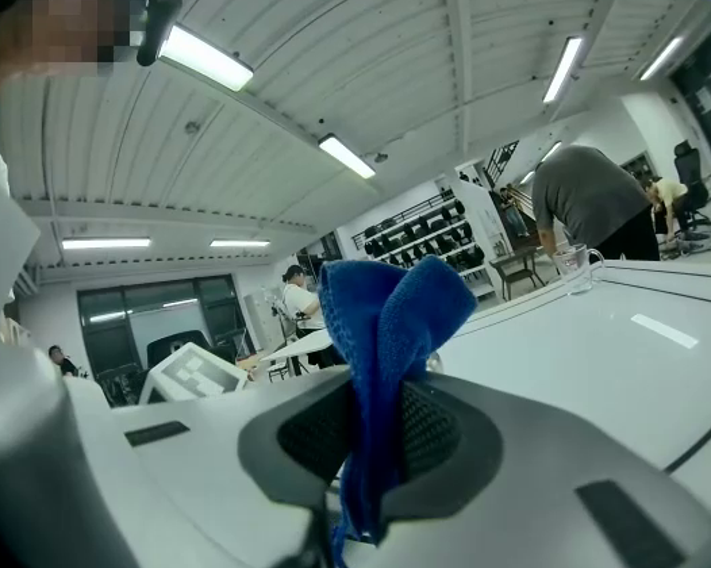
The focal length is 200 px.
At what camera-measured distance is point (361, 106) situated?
5.765 feet

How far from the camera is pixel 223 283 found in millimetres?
4752

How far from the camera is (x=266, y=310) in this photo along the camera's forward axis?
190.83 inches

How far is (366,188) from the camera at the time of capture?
352.6 cm

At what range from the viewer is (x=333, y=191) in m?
3.475

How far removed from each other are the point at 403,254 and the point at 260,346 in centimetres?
412.3

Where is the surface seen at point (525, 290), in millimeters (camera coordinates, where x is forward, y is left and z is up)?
(2481, -2548, -137)

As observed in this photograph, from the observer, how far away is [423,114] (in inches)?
81.27

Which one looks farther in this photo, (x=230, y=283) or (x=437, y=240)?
(x=230, y=283)

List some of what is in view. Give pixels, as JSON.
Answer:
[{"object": "cloth", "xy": [381, 330]}]

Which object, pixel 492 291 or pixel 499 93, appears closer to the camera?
pixel 499 93

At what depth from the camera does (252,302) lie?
15.418 ft

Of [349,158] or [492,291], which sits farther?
[492,291]

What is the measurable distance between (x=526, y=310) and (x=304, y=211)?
13.348ft

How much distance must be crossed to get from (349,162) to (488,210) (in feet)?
14.206

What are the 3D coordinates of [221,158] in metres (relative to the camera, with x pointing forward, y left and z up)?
(1.839, 1.533, 1.343)

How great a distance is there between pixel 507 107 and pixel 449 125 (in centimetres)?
106.0

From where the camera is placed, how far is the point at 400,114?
78.70 inches
